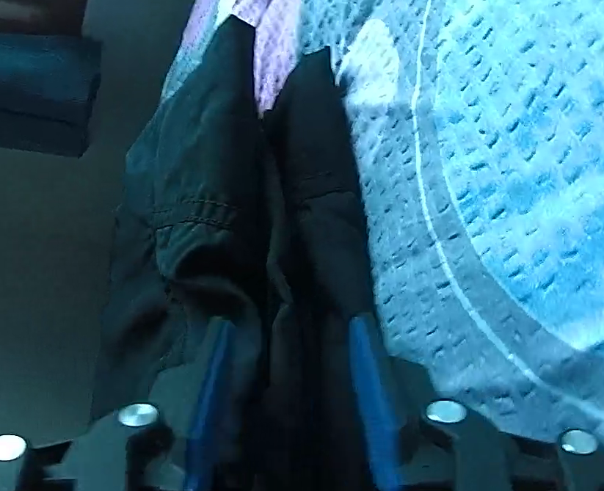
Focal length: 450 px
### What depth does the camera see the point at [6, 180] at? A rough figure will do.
44 inches.

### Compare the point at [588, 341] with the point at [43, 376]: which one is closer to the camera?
The point at [588, 341].

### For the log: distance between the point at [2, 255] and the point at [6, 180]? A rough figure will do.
12 inches.

